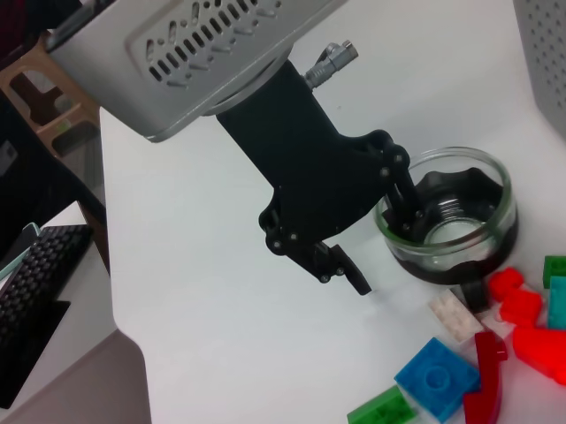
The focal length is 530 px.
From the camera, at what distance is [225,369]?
35.9cm

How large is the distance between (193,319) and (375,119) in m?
0.218

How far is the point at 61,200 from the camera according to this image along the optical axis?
3.542ft

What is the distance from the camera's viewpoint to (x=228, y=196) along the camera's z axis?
1.556ft

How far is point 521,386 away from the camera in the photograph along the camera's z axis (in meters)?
0.270

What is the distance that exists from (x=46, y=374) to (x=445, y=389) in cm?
67.1

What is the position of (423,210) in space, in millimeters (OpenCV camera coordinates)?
(86, -3, 341)

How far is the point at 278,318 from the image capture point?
365mm

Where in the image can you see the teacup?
(460, 232)

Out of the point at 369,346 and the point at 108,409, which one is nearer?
the point at 369,346

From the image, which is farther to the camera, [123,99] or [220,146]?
[220,146]

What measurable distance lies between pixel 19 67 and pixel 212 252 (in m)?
2.716

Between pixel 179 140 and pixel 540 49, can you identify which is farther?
pixel 179 140

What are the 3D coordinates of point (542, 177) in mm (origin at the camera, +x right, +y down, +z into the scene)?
(159, -23, 339)

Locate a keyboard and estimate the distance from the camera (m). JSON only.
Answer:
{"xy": [36, 266], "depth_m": 0.934}

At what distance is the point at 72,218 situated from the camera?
1.020m

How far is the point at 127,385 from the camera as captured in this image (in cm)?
81.7

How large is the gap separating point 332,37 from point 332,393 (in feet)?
1.243

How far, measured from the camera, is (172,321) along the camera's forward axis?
0.411m
